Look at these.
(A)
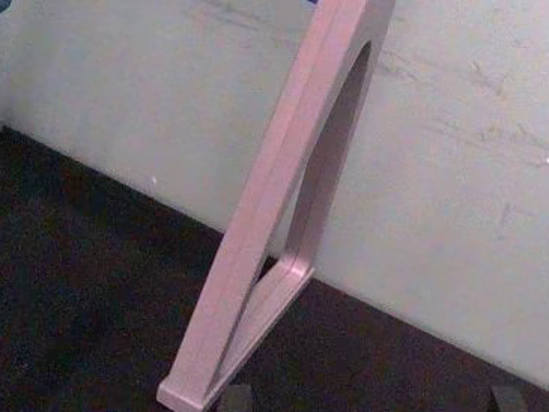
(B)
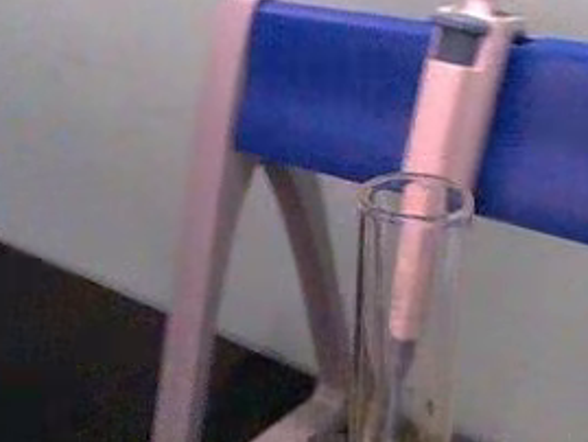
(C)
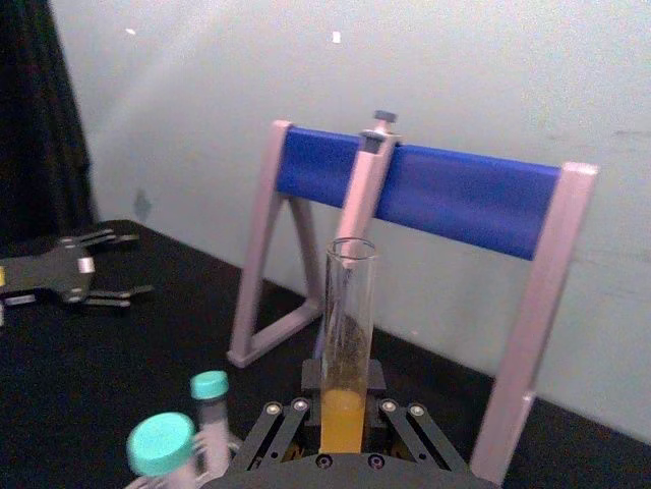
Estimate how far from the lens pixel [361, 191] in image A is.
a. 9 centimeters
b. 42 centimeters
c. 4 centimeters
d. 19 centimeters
b

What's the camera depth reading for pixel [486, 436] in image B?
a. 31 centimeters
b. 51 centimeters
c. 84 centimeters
b

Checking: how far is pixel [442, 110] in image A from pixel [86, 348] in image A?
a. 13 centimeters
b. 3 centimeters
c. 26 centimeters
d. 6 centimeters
c

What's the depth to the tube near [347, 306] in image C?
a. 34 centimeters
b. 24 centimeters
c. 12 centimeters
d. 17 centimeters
c

